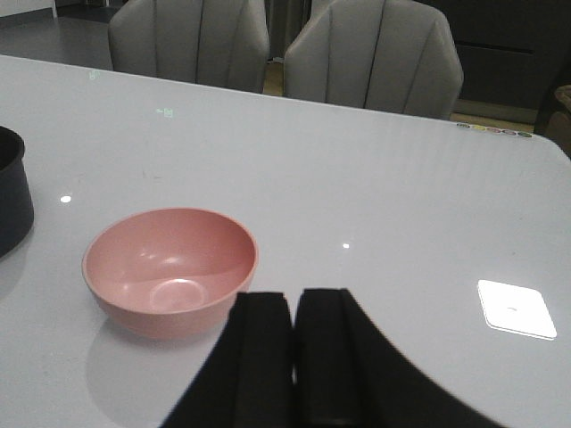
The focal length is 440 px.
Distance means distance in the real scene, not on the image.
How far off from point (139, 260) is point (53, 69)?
2.330ft

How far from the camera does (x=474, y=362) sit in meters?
0.36

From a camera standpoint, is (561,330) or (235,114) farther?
(235,114)

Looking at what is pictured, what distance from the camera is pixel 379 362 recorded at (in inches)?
3.30

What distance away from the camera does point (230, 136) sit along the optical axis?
70.2 cm

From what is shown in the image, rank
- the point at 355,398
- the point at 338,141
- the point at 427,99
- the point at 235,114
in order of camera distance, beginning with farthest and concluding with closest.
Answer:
the point at 427,99, the point at 235,114, the point at 338,141, the point at 355,398

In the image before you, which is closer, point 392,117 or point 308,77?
point 392,117

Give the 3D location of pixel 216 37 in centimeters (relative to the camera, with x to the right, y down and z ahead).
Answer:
(-19.0, -47.9, 126.6)

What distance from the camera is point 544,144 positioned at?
2.571ft

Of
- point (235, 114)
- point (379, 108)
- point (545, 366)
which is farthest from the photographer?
point (379, 108)

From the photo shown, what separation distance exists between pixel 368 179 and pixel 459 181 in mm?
135

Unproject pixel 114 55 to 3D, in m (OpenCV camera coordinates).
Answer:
(-0.472, -0.416, 1.243)

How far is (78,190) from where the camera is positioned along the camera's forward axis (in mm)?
528

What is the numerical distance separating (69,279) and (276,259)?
193mm

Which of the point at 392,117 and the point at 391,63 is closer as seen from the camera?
the point at 392,117

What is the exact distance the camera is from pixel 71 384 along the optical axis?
31.3 centimetres

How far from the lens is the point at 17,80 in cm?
83.5

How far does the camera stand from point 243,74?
1.23 metres

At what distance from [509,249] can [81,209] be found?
48.4cm

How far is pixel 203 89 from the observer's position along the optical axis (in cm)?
88.6

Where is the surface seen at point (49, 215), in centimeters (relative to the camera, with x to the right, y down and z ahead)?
(-25.2, 1.2, 47.9)

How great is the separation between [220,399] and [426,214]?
51.1 cm

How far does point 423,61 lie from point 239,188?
0.79m
